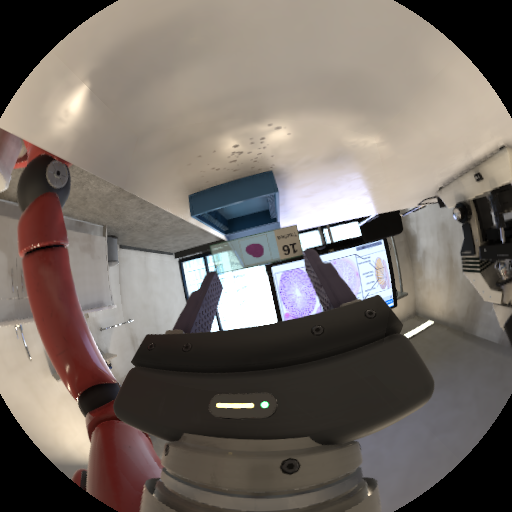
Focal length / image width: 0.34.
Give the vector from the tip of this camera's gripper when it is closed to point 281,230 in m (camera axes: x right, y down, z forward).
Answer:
(0.016, -0.034, -0.011)

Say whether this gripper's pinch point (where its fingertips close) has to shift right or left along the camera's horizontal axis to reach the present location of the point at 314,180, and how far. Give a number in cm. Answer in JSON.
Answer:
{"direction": "right", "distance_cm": 6.4}

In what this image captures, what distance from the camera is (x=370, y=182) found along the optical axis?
204mm

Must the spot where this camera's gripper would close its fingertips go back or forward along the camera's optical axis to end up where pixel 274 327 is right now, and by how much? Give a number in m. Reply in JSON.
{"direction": "back", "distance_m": 0.091}

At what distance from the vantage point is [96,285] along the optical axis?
1179 millimetres

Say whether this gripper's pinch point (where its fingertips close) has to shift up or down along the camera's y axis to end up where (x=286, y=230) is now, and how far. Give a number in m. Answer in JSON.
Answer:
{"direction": "up", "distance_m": 0.034}

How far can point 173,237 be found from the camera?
262.6cm

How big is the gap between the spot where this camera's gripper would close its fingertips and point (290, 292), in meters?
1.966

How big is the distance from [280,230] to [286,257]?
0.074 ft

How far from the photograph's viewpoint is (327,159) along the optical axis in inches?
5.54

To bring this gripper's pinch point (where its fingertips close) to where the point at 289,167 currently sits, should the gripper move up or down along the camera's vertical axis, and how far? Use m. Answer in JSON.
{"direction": "up", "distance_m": 0.096}

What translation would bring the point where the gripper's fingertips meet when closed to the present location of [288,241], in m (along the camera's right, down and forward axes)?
(0.022, -0.025, -0.011)

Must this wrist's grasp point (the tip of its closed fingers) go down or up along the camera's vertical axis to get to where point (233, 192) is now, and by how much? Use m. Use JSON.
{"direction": "up", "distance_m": 0.071}

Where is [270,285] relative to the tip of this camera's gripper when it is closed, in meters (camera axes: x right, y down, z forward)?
(0.170, 0.342, 1.929)

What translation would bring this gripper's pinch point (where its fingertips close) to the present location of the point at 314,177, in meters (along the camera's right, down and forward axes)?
(0.062, -0.101, 0.024)

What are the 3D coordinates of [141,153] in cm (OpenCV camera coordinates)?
(-7.5, -6.7, 8.3)

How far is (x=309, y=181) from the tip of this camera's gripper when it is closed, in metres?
0.120

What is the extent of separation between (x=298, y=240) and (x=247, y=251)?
43 mm

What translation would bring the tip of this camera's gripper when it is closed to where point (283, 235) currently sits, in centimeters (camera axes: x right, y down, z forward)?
(1.8, -2.9, -1.1)

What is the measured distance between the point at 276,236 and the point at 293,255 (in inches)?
0.82
